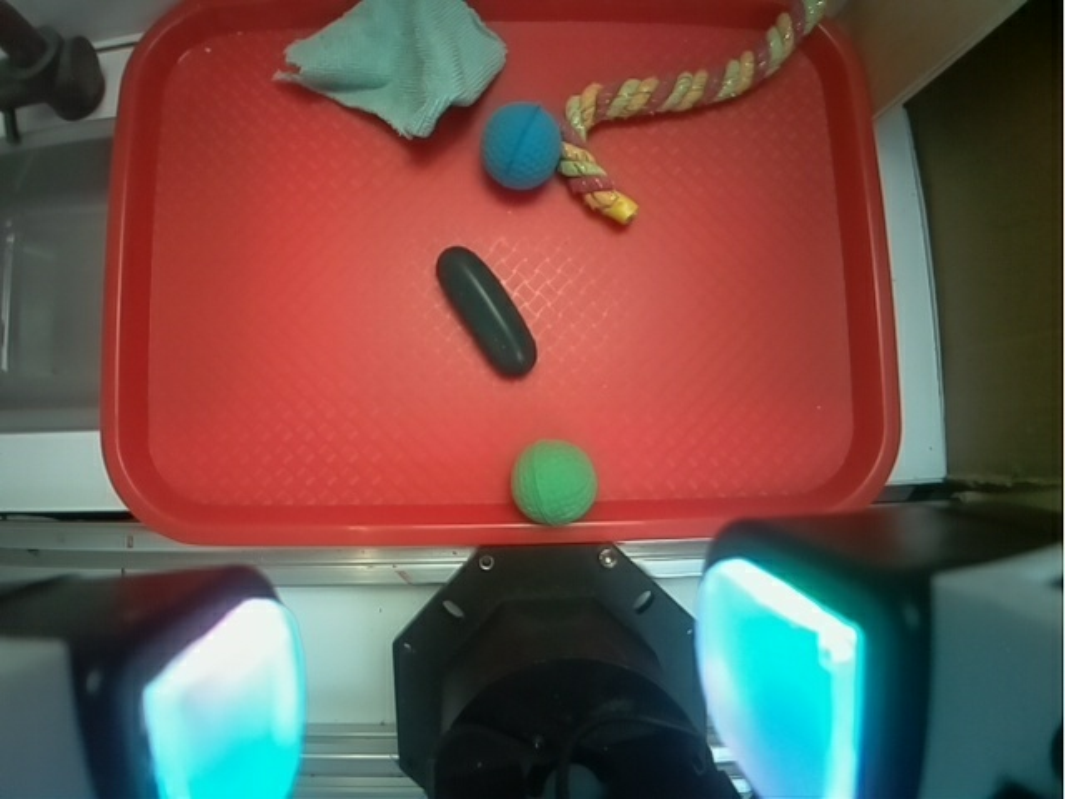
Q1. If this photo were turned upside down, which would then appear lower in it: the blue ball at [525, 145] or the capsule at [486, 310]?
A1. The blue ball.

Q2. In top-left-origin pixel coordinates, is the y of the blue ball at [525, 145] minus the y of the capsule at [486, 310] negative or positive?
A2. Negative.

